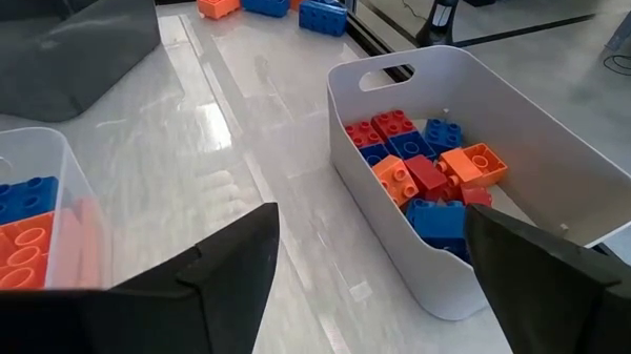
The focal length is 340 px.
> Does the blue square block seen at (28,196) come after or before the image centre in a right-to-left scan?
after
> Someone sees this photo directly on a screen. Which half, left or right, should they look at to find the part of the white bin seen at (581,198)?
right
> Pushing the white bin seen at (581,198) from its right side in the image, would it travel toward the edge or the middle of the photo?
the middle
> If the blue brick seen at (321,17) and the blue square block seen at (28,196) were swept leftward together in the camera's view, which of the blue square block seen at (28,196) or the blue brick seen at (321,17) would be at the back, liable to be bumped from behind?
the blue brick
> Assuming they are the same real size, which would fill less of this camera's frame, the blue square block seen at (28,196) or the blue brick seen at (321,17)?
the blue brick
